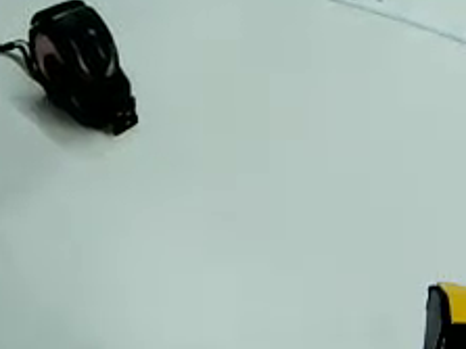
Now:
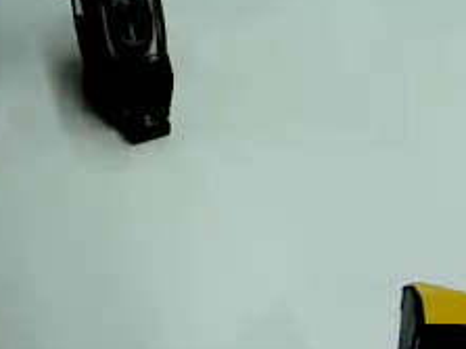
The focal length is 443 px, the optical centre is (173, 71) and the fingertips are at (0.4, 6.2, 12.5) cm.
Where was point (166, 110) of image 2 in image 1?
[132, 104]
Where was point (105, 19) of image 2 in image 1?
[77, 49]
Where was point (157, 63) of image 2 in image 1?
[115, 75]
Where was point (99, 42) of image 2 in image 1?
[73, 69]
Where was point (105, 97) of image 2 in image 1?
[84, 108]
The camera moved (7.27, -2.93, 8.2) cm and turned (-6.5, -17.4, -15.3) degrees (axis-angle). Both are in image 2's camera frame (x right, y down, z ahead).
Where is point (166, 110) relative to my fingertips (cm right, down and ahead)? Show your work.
Match in image 1: (132, 104)
Lens distortion: small
Corrected for the turn = (132, 104) rotated by (6.5, 17.4, 15.3) degrees = (266, 60)
Disparity in x = 266 - 166 = 100 px
Pixels from centre = 266 - 173 = 93 px
Depth = (focal length · move right - pixels from centre · move ahead) / disparity = (443 · 7.27 - 93 · 8.2) / 100 = (3220.61 - 762.6) / 100 = 2458.01 / 100 = 24.6 cm
Right of the camera = (x - centre x) · depth / focal length = (166 - 173) · 24.6 / 443 = -0.4 cm
Down from the camera = (y - centre y) · depth / focal length = (110 - 71) · 24.6 / 443 = 2.2 cm
Offset = (right, down, depth) - fingertips = (-0.4, 2.2, 24.6) - (0.4, 6.2, 12.5) = (-0.8, -4.0, 12.1) cm
If I closed now, would that point be between the fingertips? no
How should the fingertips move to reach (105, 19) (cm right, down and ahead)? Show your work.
Match in image 1: (77, 49)
Lens distortion: small
Corrected for the turn = (77, 49) rotated by (6.5, 17.4, 15.3) degrees = (227, -8)
Disparity in x = 227 - 105 = 122 px
Pixels from centre = 227 - 173 = 54 px
Depth = (focal length · move right - pixels from centre · move ahead) / disparity = (443 · 7.27 - 54 · 8.2) / 122 = (3220.61 - 442.8) / 122 = 2777.81 / 122 = 22.8 cm
Right of the camera = (x - centre x) · depth / focal length = (105 - 173) · 22.8 / 443 = -3.5 cm
Down from the camera = (y - centre y) · depth / focal length = (19 - 71) · 22.8 / 443 = -2.7 cm
Offset = (right, down, depth) - fingertips = (-3.5, -2.7, 22.8) - (0.4, 6.2, 12.5) = (-3.9, -8.9, 10.3) cm
If I closed now, would that point be between the fingertips? no
